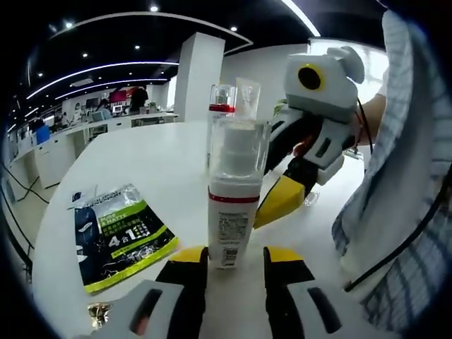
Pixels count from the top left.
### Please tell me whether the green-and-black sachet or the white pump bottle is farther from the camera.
green-and-black sachet

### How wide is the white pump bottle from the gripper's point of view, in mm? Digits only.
28

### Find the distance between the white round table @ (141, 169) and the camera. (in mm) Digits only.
268

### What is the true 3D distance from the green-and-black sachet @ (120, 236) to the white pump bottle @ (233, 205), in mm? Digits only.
138

